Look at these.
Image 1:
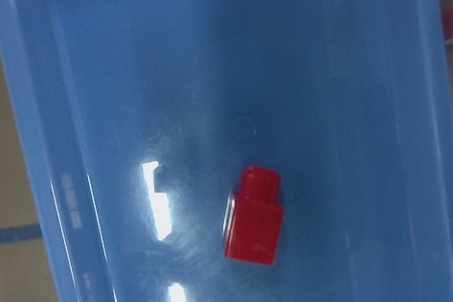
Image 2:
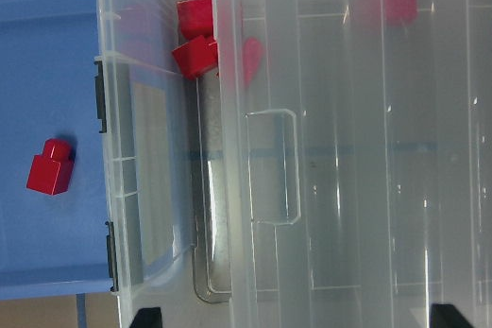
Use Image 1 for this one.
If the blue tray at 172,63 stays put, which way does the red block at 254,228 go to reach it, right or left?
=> left
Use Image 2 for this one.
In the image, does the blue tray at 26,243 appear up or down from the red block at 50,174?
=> down
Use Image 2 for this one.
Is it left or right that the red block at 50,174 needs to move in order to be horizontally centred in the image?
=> right
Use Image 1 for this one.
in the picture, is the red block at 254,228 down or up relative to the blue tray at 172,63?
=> down
